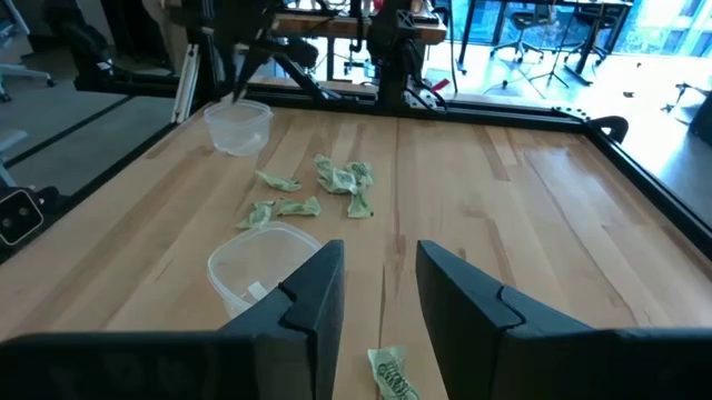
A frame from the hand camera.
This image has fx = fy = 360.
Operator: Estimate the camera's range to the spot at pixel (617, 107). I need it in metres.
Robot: The depth is 3.020 m.
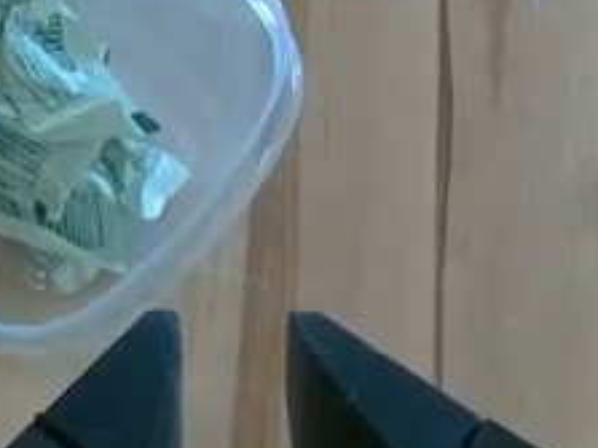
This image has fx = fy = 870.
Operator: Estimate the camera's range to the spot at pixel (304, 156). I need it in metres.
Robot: The depth is 0.209 m.
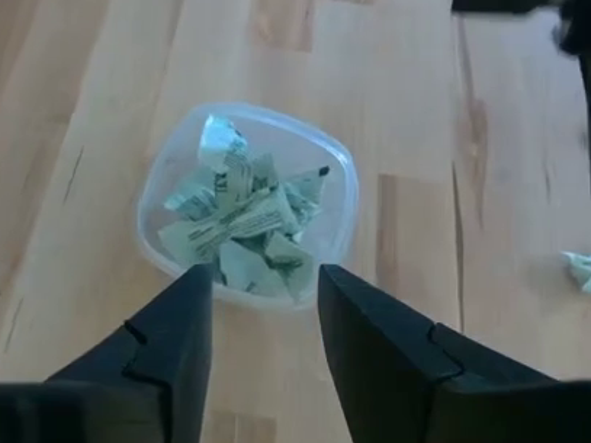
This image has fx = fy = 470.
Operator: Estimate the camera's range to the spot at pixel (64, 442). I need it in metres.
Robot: The depth is 0.034 m.
